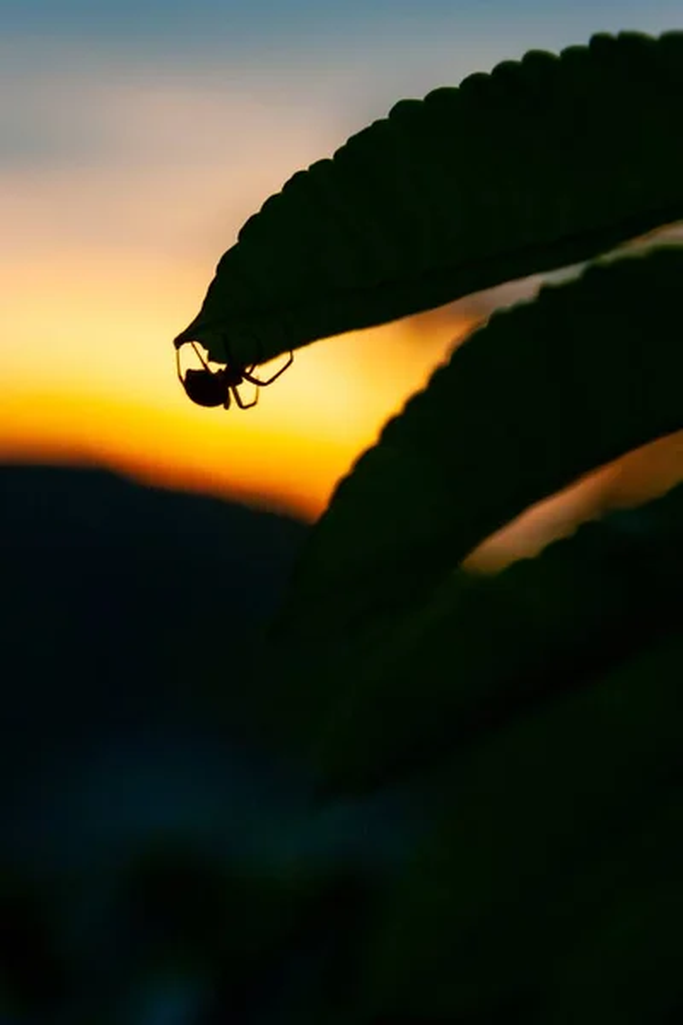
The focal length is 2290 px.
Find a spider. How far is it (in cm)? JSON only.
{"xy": [221, 383], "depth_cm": 24.2}
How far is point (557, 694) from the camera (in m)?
0.17
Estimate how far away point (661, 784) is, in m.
0.16
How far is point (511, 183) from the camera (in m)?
0.18
